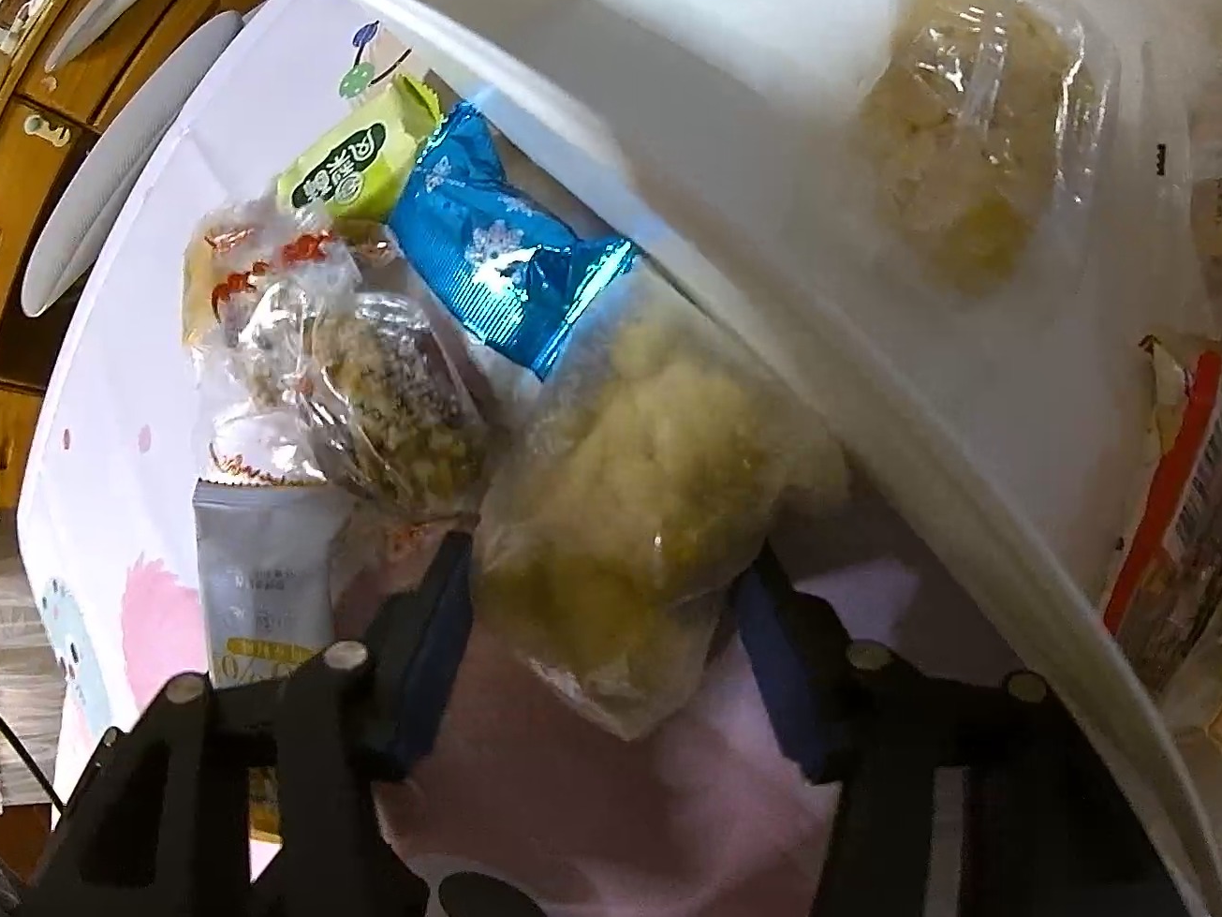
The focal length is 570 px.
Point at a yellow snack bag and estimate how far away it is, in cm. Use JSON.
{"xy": [650, 499], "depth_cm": 9.8}
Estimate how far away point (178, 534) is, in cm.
18.0
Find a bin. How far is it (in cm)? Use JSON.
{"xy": [696, 60], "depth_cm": 14.1}
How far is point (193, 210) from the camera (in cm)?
20.2
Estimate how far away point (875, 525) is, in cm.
11.9
